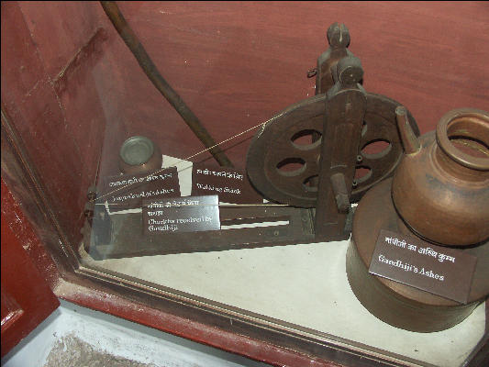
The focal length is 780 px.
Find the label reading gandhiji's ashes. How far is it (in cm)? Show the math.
Pixel: (423, 265)
Edge pixels: (374, 250), (471, 281)
Apparent size = √((471 − 374)² + (281 − 250)²) = 102 px
True size ≈ 14.5 cm
Depth = focal length × true size ÷ apparent size = 780 × 14.5 ÷ 102 = 110.9 cm
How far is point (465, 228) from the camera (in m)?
1.050
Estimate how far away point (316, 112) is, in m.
1.121
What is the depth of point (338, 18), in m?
1.080
